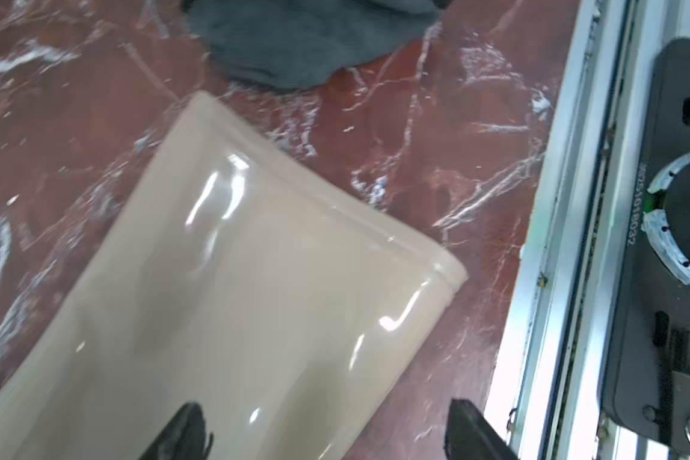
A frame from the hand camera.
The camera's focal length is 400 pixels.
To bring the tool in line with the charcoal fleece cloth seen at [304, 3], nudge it left.
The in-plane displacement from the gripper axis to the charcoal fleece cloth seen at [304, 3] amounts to 1.1 centimeters left and 7.3 centimeters up.
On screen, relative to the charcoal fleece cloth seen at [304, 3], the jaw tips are lower.
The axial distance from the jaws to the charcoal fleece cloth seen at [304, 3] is 17.5 centimeters.
